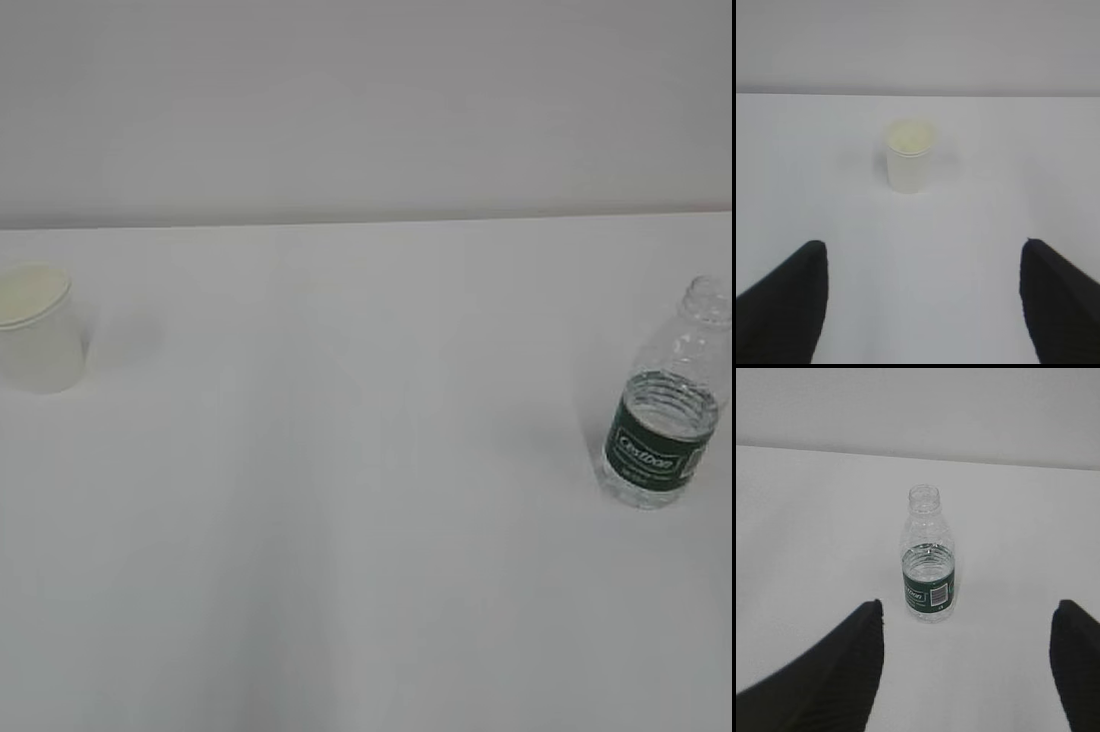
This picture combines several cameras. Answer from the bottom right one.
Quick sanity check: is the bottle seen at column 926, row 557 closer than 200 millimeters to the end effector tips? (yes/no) No.
